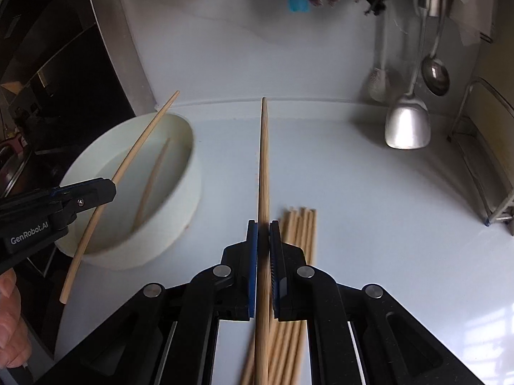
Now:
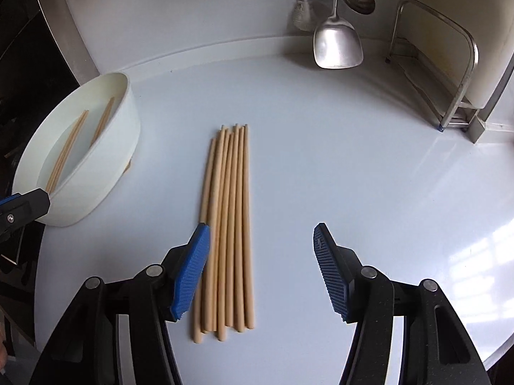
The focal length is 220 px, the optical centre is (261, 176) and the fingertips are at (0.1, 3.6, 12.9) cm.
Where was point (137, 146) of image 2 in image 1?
[197, 207]
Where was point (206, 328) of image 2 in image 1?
out of view
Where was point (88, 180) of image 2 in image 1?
[151, 235]
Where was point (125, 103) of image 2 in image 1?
[193, 162]
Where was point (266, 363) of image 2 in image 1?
out of view
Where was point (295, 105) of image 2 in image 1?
[362, 191]
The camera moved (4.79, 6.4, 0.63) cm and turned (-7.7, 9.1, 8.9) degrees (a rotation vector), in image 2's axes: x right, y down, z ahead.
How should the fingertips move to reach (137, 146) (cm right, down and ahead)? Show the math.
Match in image 1: (197, 207)
Lens distortion: too large to triangulate
Depth ≈ 29.3 cm
Right of the camera ≈ -18.8 cm
Down from the camera ≈ -4.7 cm
Offset = (right, down, depth) − fingertips = (-18.8, -4.7, 29.3) − (0.1, 3.6, 12.9) = (-18.9, -8.3, 16.4) cm
Between the fingers? no
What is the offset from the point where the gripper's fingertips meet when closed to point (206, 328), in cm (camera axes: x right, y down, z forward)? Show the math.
Match in image 1: out of view, so can't triangulate
Depth ≈ 15.5 cm
Right of the camera ≈ -4.8 cm
Down from the camera ≈ 13.3 cm
Offset = (right, down, depth) − fingertips = (-4.8, 13.3, 15.5) − (0.1, 3.6, 12.9) = (-4.9, 9.7, 2.6) cm
Between the fingers? no
